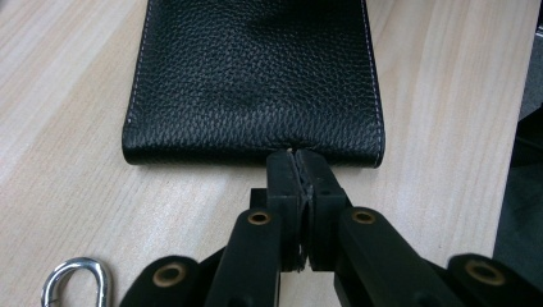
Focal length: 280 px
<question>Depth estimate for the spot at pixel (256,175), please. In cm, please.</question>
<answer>approx. 11.3cm</answer>
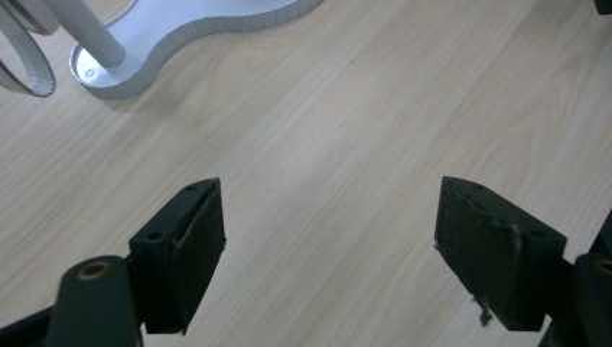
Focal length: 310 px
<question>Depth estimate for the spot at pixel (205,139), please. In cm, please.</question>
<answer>approx. 21.1cm</answer>
